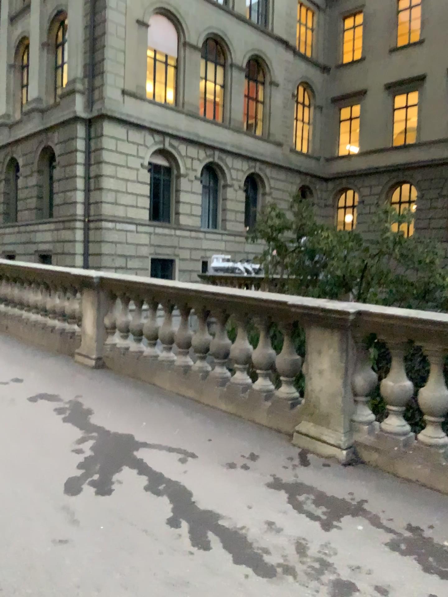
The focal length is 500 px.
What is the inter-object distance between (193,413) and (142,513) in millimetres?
1607

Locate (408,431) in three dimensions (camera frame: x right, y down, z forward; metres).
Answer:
(1.21, 0.91, 3.24)

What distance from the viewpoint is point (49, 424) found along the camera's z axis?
150 inches

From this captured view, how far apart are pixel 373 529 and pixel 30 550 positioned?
1684 millimetres

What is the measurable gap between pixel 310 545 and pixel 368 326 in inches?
57.0

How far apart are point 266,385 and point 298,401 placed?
1.01 feet

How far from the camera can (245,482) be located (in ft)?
9.90

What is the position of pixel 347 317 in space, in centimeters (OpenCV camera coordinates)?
(83, 17, 333)

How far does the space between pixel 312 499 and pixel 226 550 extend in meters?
0.69

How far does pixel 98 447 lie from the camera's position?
344cm

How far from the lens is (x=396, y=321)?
314 cm

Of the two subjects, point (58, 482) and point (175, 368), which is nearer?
point (58, 482)

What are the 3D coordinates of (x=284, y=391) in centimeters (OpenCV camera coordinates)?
(49, 80, 397)

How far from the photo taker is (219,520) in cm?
261

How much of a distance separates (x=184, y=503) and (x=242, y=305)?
1833mm

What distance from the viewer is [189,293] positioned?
15.2ft

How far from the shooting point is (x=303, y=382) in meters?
3.86

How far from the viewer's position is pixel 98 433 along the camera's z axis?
12.1ft

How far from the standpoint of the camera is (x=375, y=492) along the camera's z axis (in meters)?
2.95
